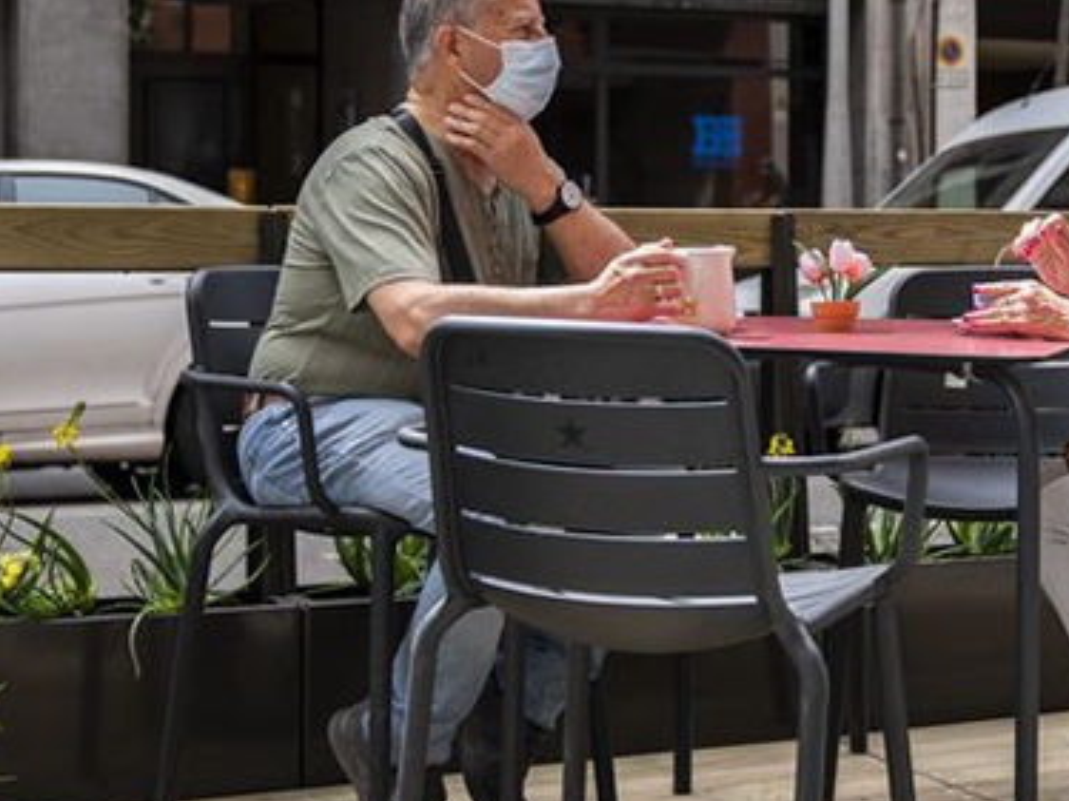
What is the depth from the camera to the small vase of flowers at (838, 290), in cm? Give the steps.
Edges: (838, 237), (838, 330)
Actual span across the view ≈ 16.3 cm
Apparent span = 330 - 237 = 93 px
Focal length ≈ 2930 px
Depth = focal length * actual span / apparent span = 2930 * 16.3 / 93 = 513.5 cm
